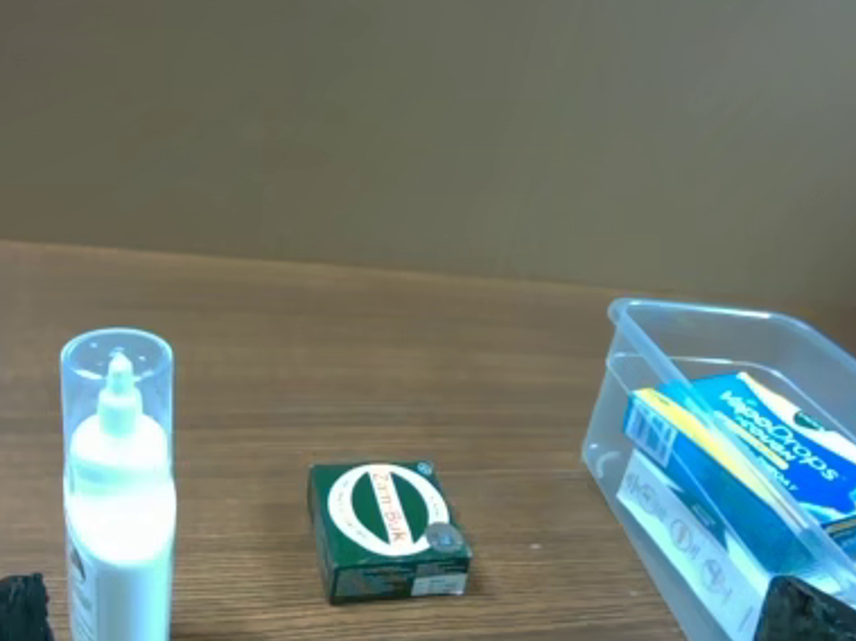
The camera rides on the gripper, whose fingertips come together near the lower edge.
how much distance between gripper fingers and the small green box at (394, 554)
around 22.3 centimetres
Give me the side offset to the bottle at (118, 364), measured from the fingertips.
left: 8.1 centimetres
Robot self-check: advance 20 centimetres in gripper direction; still short of the bottle? Answer yes or no.
no
